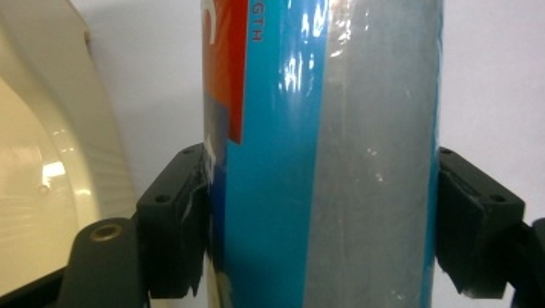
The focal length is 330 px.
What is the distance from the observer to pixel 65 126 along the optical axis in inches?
6.08

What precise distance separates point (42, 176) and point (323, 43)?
0.303 metres

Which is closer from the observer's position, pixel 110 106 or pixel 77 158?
pixel 77 158

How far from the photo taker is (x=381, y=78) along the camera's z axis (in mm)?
67

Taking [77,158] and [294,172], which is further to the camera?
[77,158]

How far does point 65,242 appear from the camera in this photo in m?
0.285

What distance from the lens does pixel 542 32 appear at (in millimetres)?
380

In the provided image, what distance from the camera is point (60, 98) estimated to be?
0.153 m

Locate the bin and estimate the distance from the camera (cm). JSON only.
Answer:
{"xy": [23, 150], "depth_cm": 28.3}

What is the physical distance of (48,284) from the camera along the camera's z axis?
6.5 cm

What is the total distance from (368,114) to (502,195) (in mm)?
34

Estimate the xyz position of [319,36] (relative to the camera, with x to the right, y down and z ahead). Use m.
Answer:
(0.009, -0.023, 0.065)

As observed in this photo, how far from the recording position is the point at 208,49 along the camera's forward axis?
7.7cm

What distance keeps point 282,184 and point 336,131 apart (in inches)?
0.62

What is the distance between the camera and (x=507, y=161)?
1.188 ft

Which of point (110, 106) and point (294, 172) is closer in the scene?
point (294, 172)

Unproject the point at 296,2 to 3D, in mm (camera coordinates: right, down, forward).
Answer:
(5, -30, 64)

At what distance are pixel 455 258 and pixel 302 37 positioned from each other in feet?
0.205

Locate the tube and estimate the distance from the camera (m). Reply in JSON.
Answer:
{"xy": [322, 144], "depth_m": 0.067}
